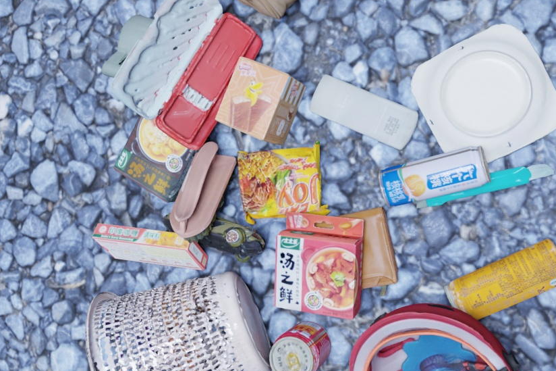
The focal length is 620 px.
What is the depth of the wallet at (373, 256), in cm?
86.2
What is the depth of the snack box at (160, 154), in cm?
94.3
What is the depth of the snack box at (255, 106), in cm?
86.8
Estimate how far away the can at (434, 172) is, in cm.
81.0
